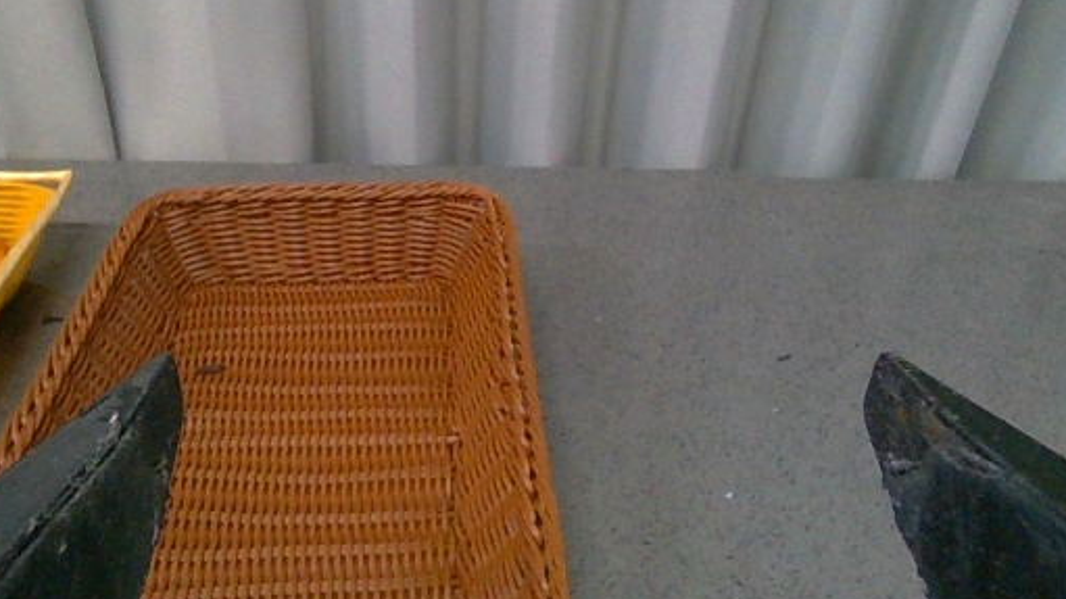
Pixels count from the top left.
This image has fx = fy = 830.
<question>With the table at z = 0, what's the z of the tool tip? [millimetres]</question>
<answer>273 mm.</answer>
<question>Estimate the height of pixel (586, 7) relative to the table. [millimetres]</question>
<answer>136 mm.</answer>
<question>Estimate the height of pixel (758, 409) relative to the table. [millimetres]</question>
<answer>0 mm.</answer>
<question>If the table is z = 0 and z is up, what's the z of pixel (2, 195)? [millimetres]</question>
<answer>46 mm.</answer>
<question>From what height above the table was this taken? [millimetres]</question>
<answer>342 mm.</answer>
